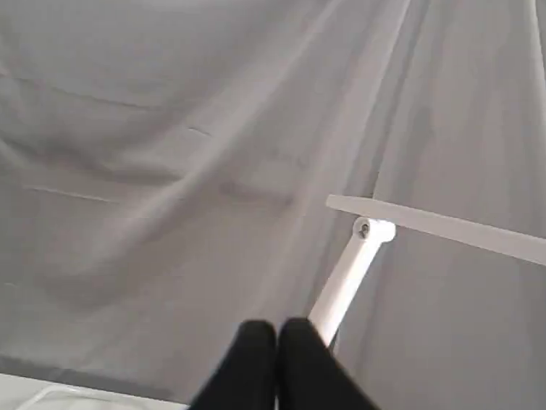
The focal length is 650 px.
Which way is the lamp at x=364, y=253 from the fingertips, left or right, and how far? Report lengths in centimetres. Answer in JSON. Count right as positive.

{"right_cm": 7.8}

Along the gripper's forward direction, how far do the fingertips have left to the lamp at x=364, y=253? Report lengths in centimetres. Answer in JSON.

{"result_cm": 37.1}

